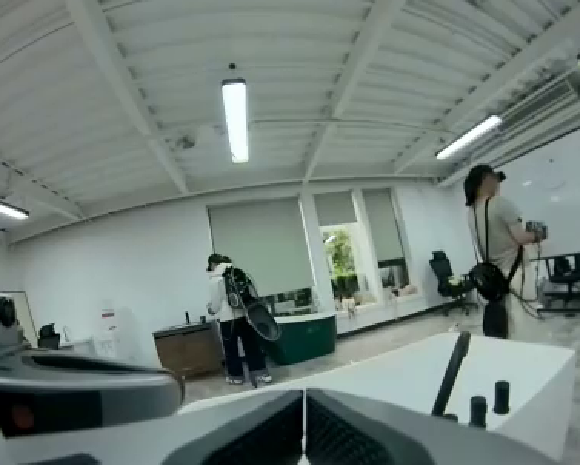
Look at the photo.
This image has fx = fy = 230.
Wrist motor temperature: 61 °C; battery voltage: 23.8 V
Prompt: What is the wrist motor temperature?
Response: The wrist motor temperature is 61 °C.

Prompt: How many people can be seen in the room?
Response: Two people.

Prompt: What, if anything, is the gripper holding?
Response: The gripper isn't visibly holding anything.

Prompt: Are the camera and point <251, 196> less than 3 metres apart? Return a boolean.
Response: False

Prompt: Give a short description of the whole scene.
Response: This is a wide-angle view of a bright room with white walls, a ridged white ceiling and long light fixtures. Two people in dark caps stand in the room, one near a dark green tub and the other on the right carrying a black bag. A white surface with black objects on it is close to the camera, and windows with shades line the back wall.

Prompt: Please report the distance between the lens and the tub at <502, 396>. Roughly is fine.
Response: It's about 0.4 metres away.

